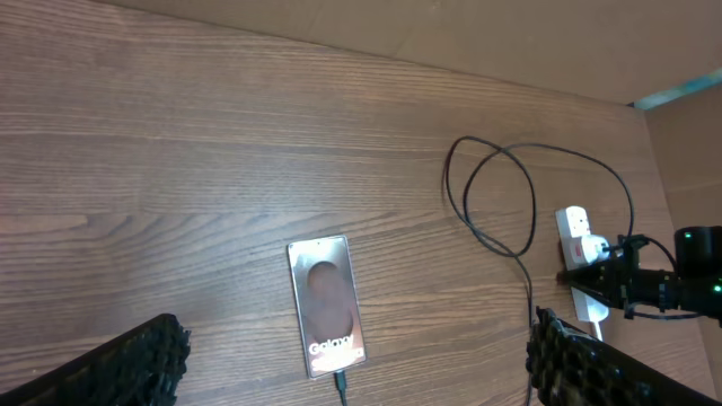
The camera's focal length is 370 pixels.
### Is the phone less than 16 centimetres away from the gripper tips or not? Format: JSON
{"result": false}

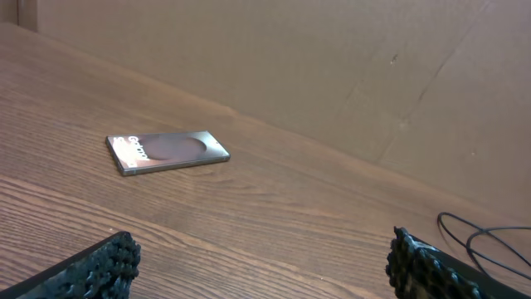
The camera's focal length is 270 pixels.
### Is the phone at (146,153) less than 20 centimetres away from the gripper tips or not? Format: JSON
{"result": false}

